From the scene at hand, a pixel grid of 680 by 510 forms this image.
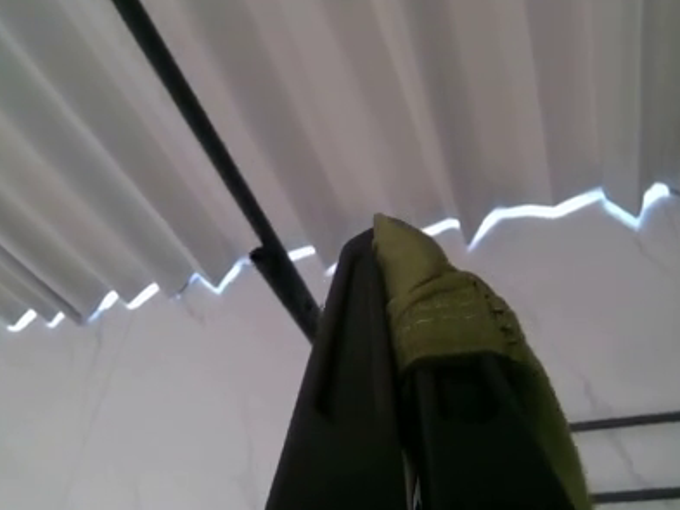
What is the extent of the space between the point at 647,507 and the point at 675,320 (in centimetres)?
42.5

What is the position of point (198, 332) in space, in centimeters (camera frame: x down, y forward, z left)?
(23.9, 170.2, 43.2)

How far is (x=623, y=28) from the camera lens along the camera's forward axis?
1125 millimetres

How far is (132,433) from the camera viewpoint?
1.548m

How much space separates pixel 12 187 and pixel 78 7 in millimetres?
602

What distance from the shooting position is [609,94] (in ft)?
4.101

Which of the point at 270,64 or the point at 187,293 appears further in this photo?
the point at 187,293

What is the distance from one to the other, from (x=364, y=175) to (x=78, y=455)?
1.130 metres

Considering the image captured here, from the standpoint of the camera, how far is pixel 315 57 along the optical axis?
125.6 centimetres

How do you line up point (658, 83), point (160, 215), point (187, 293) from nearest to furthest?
point (658, 83) → point (160, 215) → point (187, 293)

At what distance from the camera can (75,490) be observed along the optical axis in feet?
4.899

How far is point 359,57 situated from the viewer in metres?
1.247

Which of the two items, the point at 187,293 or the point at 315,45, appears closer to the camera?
the point at 315,45

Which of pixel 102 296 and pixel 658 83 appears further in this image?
pixel 102 296

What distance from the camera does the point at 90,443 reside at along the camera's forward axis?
1579 millimetres

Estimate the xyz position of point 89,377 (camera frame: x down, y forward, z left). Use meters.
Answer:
(0.388, 1.738, 0.788)

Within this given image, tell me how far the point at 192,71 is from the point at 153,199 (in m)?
0.455

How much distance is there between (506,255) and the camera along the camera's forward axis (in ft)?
4.937

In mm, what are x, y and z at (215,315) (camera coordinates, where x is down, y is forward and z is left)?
(188, 1724, 383)

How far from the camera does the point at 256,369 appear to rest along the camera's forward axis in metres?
1.545

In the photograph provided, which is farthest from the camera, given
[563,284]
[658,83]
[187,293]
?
[187,293]

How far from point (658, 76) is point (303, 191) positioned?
0.876 meters

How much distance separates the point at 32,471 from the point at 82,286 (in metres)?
0.589
